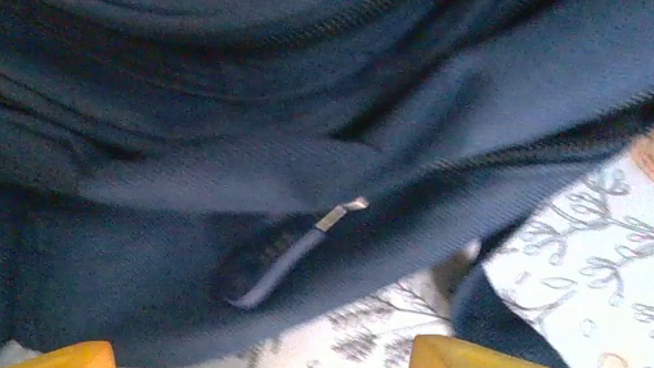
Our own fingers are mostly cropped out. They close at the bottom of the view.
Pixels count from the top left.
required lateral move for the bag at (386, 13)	right
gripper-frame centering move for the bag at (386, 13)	3.0 centimetres to the right, 5.6 centimetres up
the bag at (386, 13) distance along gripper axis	5.5 centimetres
